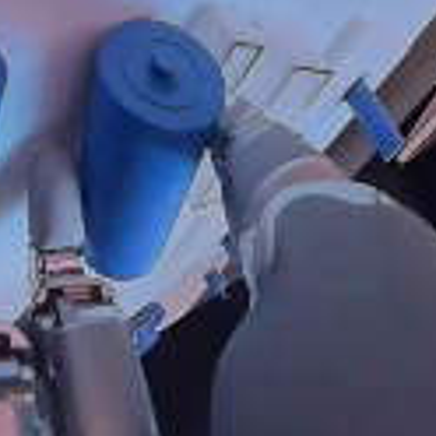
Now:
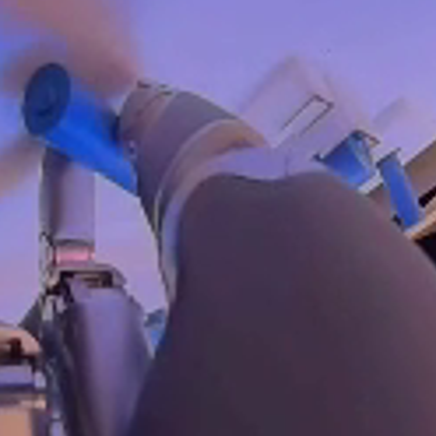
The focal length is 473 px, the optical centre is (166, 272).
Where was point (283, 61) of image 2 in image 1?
[196, 16]
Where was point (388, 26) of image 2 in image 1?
out of view
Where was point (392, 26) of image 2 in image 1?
out of view
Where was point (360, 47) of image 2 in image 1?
out of view
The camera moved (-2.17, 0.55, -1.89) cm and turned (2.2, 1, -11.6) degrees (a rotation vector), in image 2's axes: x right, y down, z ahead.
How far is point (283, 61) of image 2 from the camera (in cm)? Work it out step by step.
Same point in image 1: (196, 16)
Lens distortion: too large to triangulate
Depth ≈ 15.1 cm
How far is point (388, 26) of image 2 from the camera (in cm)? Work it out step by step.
Same point in image 1: out of view, so can't triangulate
Depth ≈ 16.2 cm
